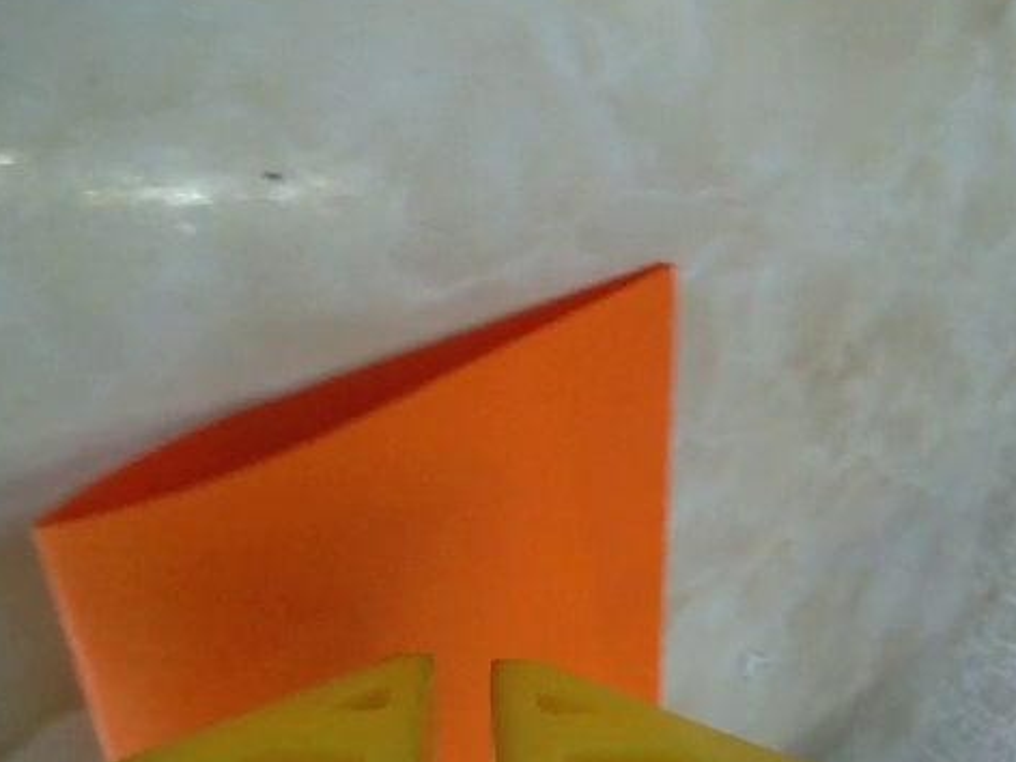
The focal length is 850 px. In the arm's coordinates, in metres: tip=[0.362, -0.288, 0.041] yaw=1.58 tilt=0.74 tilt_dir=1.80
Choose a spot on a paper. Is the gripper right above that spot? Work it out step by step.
Paper: pixel (429, 491)
Going straight down, the gripper lands at: (354, 618)
Error right in the picture ≈ 0.012 m
Error up in the picture ≈ 0.015 m
Picture right, in the arm's axes = (cos(yaw), sin(yaw)) = (cos(1.58), sin(1.58)) = (-0.009, 1.000)
Picture up, in the arm's axes = (-sin(yaw), cos(yaw)) = (-1.000, -0.009)
Move = error right * picture right + error up * picture up = 0.012 * (-0.009, 1.000) + 0.015 * (-1.000, -0.009) = (-0.015, 0.012) m
Goal = tip + move = (0.362, -0.288) + (-0.015, 0.012) = (0.347, -0.276) m
Distance to move = sqrt((-0.015)^2 + 0.012^2) = 0.019 m
Lined up (within 0.02 m)? 0.019 < 0.02, so yes
